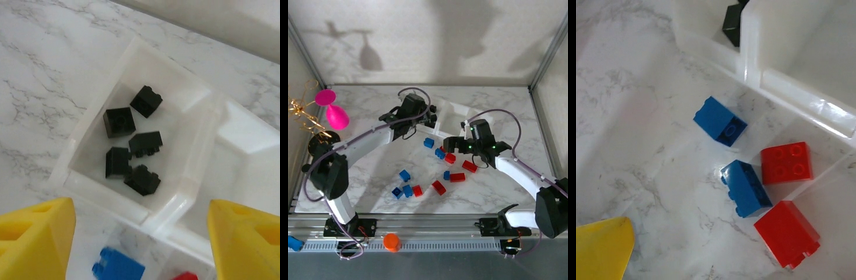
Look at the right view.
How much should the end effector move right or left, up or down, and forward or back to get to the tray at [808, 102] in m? right by 0.049 m, up by 0.025 m and forward by 0.108 m
